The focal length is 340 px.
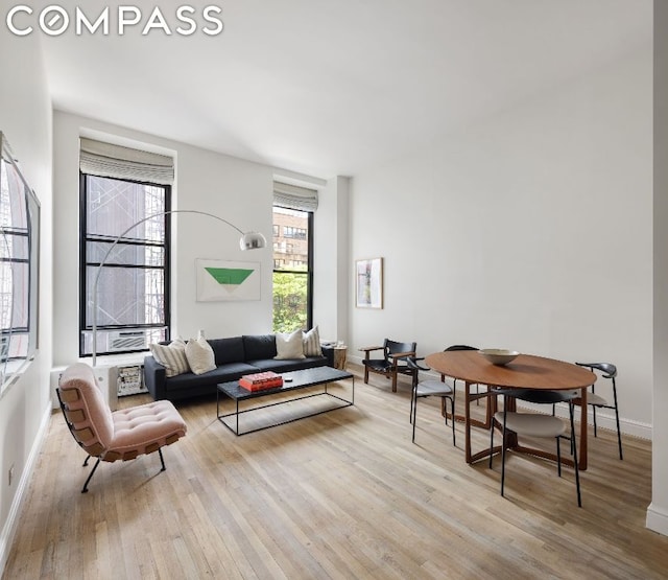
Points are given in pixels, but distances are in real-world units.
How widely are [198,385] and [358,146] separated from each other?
386 cm

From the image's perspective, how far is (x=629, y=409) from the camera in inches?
125

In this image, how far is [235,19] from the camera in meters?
2.64

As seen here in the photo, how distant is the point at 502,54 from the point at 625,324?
8.76 feet

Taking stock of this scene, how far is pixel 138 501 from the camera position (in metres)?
2.24

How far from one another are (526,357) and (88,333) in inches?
197

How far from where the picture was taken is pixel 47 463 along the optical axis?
106 inches

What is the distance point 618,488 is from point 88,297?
5.63 meters

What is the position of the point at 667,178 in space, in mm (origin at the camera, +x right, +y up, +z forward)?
(1839, 616, 1901)

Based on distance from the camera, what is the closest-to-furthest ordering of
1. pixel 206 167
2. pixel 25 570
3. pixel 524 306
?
1. pixel 25 570
2. pixel 524 306
3. pixel 206 167

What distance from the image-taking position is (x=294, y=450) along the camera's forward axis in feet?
9.69

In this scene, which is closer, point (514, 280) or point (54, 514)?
point (54, 514)

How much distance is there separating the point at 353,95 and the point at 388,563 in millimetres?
3957

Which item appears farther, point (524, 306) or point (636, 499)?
point (524, 306)

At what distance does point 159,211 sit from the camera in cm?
496

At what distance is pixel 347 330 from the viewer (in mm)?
6309

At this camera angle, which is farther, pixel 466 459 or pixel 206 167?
pixel 206 167

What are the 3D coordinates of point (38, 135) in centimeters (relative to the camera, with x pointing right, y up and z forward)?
(-245, 128, 285)

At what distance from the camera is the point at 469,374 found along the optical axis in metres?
2.49

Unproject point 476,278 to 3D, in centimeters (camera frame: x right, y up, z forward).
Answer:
(178, 14, 432)

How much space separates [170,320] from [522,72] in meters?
5.15

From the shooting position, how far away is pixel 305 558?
1.78 metres

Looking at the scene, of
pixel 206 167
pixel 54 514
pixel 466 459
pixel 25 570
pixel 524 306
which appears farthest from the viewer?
pixel 206 167
